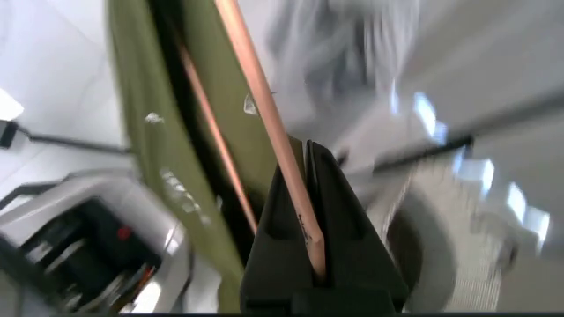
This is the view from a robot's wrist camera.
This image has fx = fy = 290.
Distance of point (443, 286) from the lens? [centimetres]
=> About 93.0 centimetres from the camera.
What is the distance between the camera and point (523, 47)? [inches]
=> I'd say 36.2 inches.
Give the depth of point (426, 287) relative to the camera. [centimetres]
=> The depth is 98.1 centimetres.
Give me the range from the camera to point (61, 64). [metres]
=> Its depth is about 1.092 metres.
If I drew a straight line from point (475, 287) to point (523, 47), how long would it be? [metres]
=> Around 0.773 metres.
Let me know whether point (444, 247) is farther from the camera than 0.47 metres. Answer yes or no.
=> Yes.
